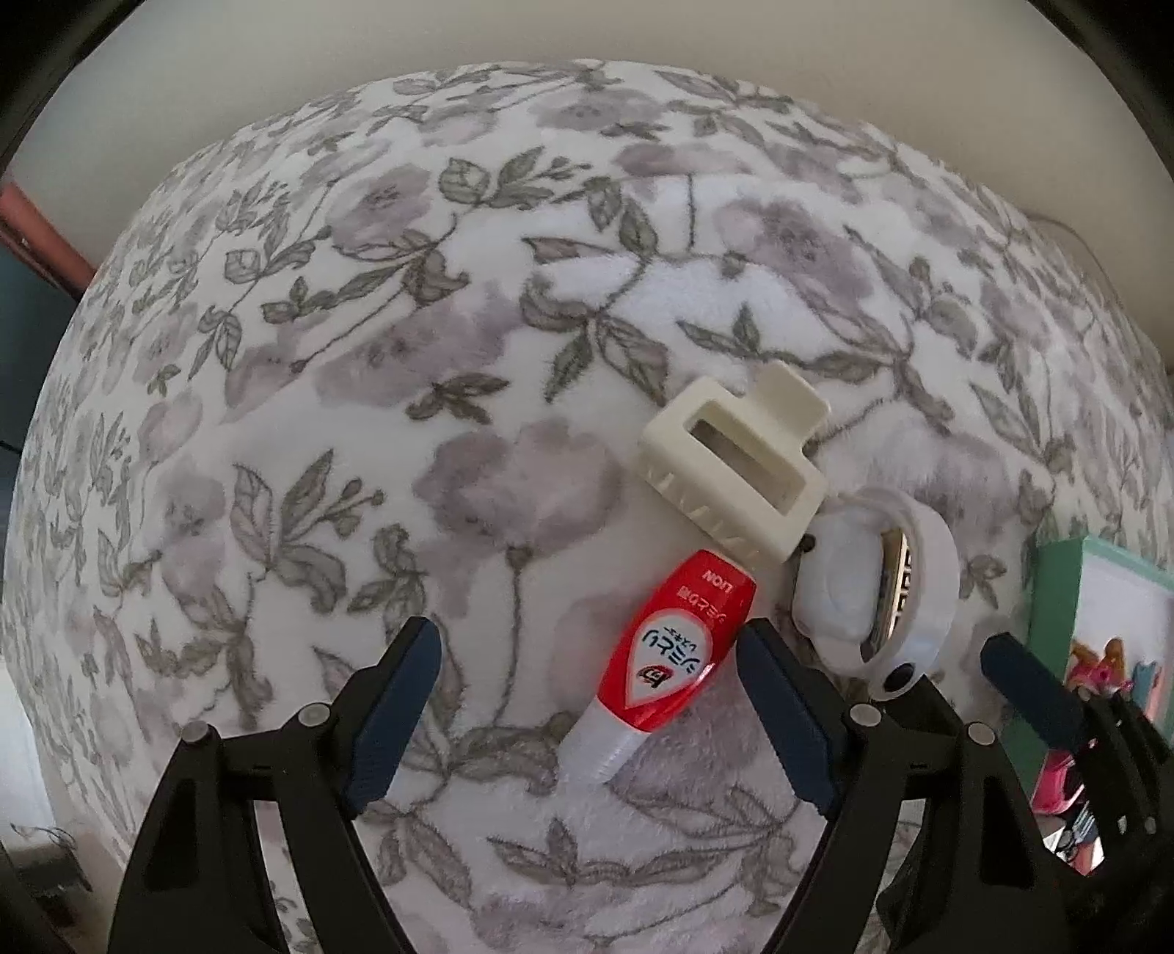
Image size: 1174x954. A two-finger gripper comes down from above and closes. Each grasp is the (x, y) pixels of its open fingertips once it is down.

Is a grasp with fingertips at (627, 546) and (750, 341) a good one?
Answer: Yes

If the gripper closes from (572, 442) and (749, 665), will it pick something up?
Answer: No

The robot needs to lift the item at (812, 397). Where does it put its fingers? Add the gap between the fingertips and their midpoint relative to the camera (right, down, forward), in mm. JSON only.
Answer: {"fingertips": [[726, 590], [743, 371]], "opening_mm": 72, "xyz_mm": [47, -9, 133]}

